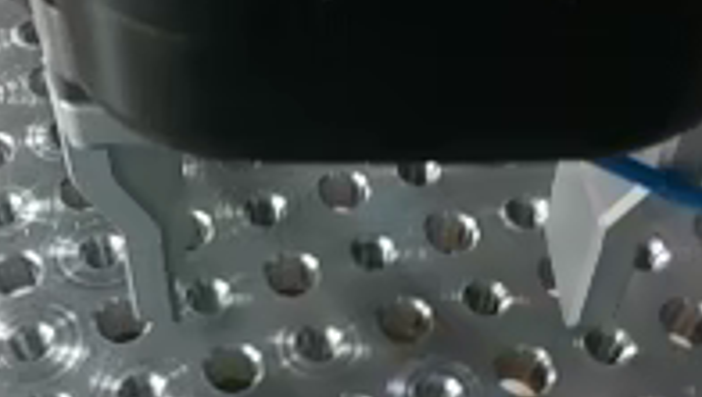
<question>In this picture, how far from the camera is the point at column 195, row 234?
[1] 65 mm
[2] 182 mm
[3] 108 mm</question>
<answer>2</answer>
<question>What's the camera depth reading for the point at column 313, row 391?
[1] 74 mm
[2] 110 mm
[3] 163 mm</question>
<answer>3</answer>
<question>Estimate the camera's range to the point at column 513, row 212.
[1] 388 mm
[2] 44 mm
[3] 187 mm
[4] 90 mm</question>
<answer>3</answer>
